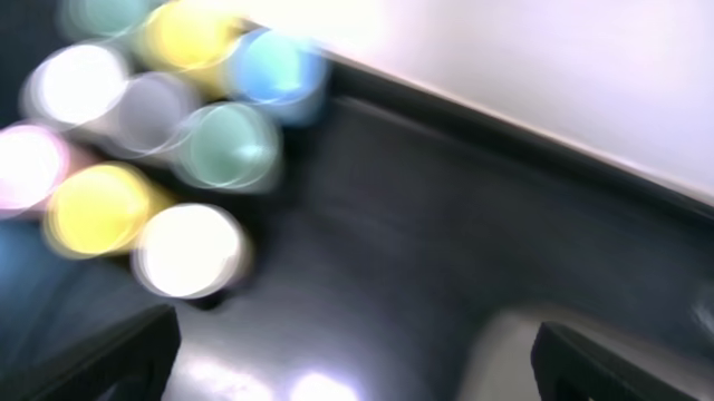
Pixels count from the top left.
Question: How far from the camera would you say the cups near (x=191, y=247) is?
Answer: 31.7 cm

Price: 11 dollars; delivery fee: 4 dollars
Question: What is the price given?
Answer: The price is 11 dollars.

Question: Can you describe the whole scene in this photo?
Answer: The photo is blurry and shows a group of round, cup-like objects in several colours gathered on a dark surface. A pale, plain area fills the upper right, and bright reflections show near the bottom. Two dark gripper fingers reach in from the bottom edge.

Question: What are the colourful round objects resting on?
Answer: A dark surface

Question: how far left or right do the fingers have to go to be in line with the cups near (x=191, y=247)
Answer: 14.7 cm to the left

